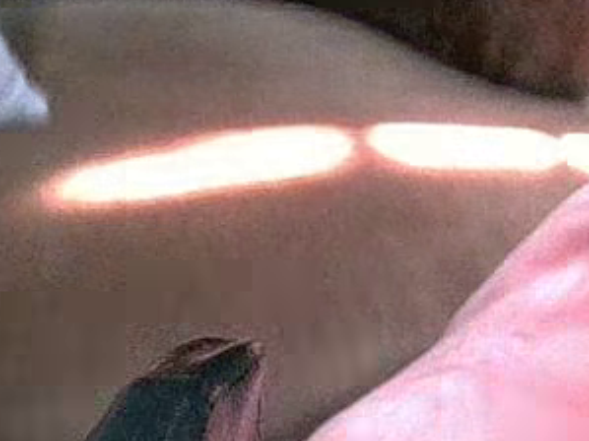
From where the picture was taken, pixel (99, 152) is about 488 millimeters away.
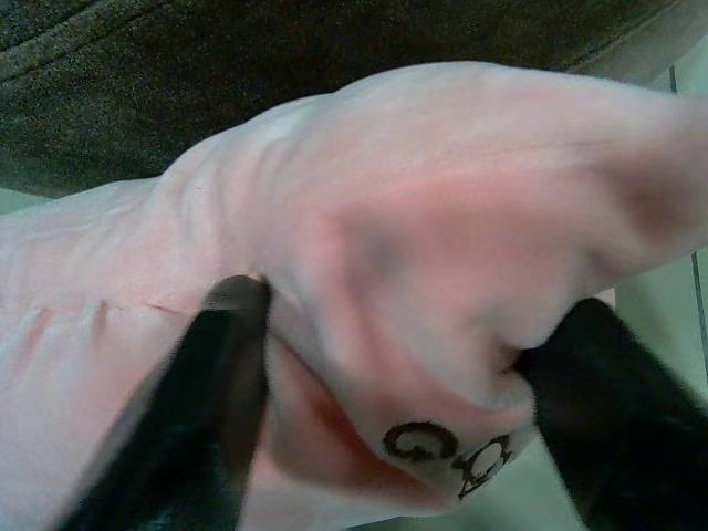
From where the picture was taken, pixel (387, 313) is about 72 millimeters away.
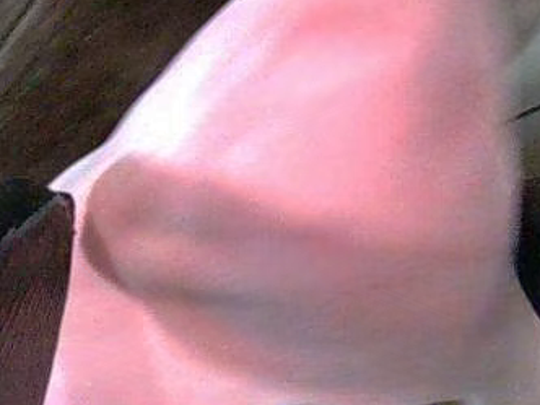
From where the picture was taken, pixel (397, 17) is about 80 millimeters away.
